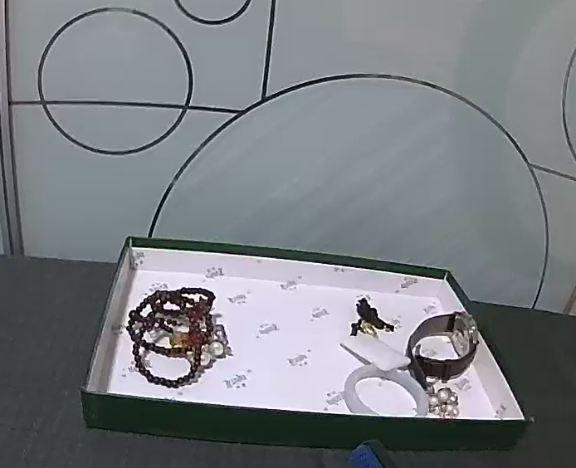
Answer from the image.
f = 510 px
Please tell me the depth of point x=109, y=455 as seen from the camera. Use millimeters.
It's 285 millimeters away.
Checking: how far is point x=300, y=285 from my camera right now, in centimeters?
Looks like 50.4 centimeters.
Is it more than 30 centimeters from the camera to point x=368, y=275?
Yes
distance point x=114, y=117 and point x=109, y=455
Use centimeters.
About 32.2 centimeters, straight-line.
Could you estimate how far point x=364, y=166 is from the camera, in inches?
About 20.7 inches.
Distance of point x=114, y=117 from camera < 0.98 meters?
Yes
